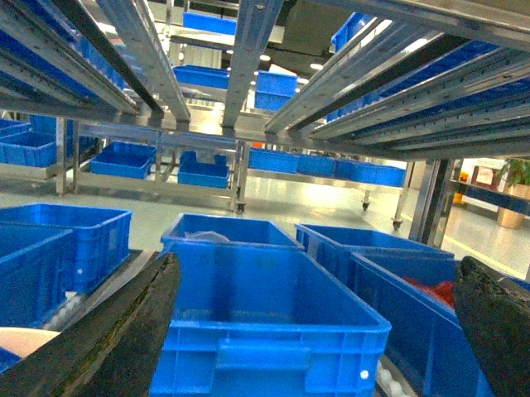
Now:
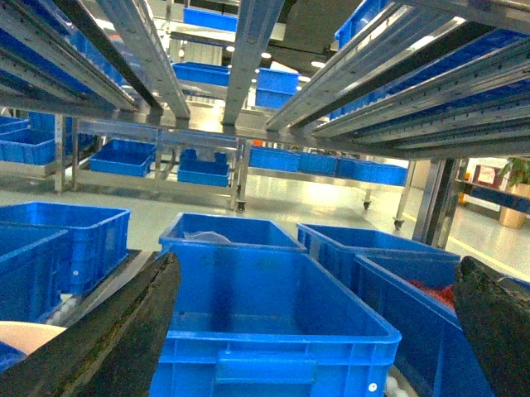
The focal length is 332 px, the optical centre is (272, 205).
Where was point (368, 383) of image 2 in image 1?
[360, 370]
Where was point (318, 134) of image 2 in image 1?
[315, 136]
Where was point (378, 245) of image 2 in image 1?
[375, 244]
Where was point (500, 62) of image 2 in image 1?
[484, 67]
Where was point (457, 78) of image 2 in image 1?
[444, 82]
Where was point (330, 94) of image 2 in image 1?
[325, 98]
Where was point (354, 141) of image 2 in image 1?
[351, 142]
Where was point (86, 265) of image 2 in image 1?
[90, 264]
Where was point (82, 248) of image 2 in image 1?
[86, 248]
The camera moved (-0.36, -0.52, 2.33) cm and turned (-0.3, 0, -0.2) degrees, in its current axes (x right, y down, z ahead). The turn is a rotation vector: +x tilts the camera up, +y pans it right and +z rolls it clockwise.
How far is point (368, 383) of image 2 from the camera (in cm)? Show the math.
In image 1: (360, 370)
Lens distortion: small
With the camera's turn undone = (360, 370) rotated by (0.3, 0, 0.2) degrees = (359, 368)
Disparity in y = 368 - 383 = -15 px
Pixels from centre = 368 - 205 = 163 px
Depth = (focal length * move down - pixels from centre * move ahead) / disparity = (332 * (-0.52) - 163 * 2.33) / (-15) = (-172.64 - 379.79) / (-15) = -552.43 / (-15) = 36.8 cm
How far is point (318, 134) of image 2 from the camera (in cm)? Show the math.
In image 1: (315, 136)
Lens distortion: small
With the camera's turn undone = (315, 136) rotated by (0.3, 0, 0.2) degrees = (315, 134)
Disparity in x = 315 - 318 = -3 px, too small to triangulate
Estimated depth ≈ 111.7 cm
